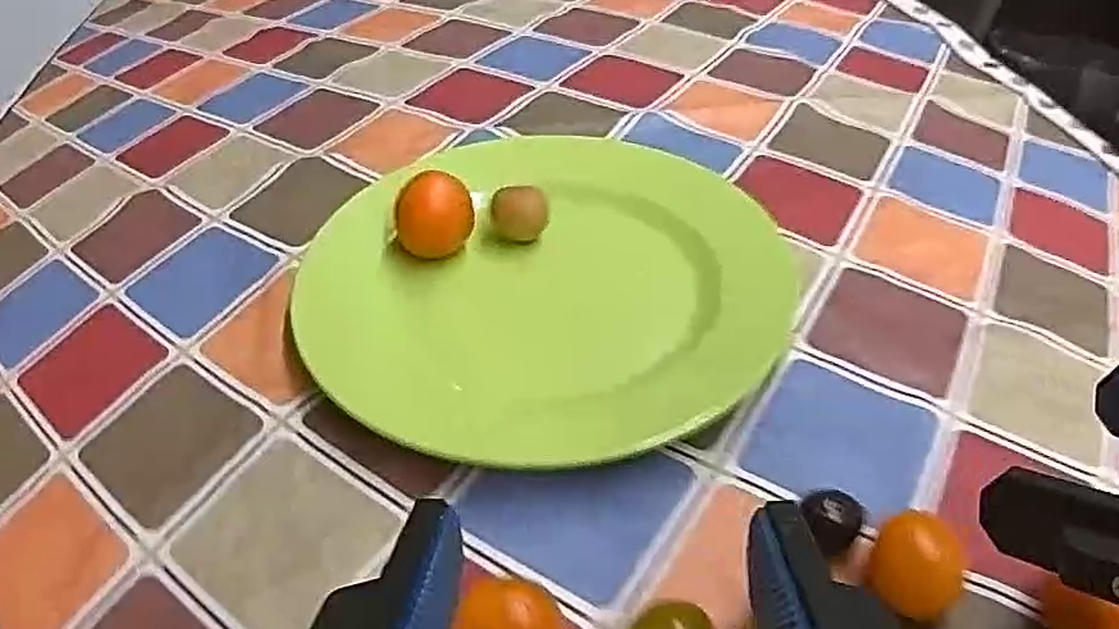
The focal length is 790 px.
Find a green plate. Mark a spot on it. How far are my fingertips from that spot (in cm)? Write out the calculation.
Where the fingertips would meet: pixel (603, 524), depth ~ 13.1 cm
Green plate: pixel (624, 331), depth ~ 32.9 cm
Ahead = object depth - fingertip depth = 32.9 - 13.1 = 19.8 cm
Right of the fingertips ~ 0.8 cm
Down from the fingertips ~ -3.0 cm
Distance = sqrt(ahead**2 + right**2 + down**2) = sqrt(19.8**2 + 0.8**2 + (-3.0)**2) = 20.0 cm
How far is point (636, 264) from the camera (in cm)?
36.2
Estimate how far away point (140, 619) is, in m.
0.22
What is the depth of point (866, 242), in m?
0.39
